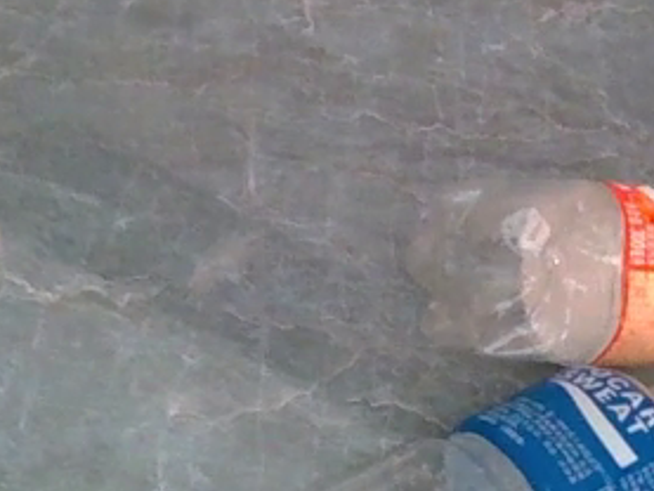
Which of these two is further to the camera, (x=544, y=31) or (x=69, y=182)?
(x=544, y=31)

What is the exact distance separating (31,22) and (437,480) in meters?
0.193

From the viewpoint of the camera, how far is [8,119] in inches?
11.59

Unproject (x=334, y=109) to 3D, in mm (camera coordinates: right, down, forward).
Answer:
(3, -48, 323)

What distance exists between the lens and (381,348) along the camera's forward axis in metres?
0.301

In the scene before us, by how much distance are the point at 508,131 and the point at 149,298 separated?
143 millimetres

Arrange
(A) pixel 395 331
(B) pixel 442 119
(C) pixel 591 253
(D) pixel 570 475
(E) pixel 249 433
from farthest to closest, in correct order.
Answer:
(B) pixel 442 119, (A) pixel 395 331, (E) pixel 249 433, (C) pixel 591 253, (D) pixel 570 475

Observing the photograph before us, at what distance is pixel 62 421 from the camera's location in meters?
0.272

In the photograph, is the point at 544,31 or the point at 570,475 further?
the point at 544,31

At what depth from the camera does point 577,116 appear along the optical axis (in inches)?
13.68

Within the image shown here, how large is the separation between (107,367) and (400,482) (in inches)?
3.56

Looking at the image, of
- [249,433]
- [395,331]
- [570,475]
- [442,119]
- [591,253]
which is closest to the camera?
[570,475]

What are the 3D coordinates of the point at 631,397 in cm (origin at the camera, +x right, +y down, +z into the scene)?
(8.2, 4.0, 25.0)

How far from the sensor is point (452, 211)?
276 millimetres

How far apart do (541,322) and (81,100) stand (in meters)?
0.161

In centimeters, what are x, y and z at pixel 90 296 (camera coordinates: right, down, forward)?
(-7.0, 1.4, 28.4)

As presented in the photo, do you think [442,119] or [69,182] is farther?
[442,119]

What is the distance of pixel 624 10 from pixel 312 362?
0.653 ft

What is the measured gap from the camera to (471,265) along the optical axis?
26.0cm

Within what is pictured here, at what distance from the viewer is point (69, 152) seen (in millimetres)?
296

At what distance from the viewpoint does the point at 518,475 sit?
23.6 cm

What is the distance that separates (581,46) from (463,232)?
136 mm

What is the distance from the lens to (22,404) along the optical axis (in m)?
0.271
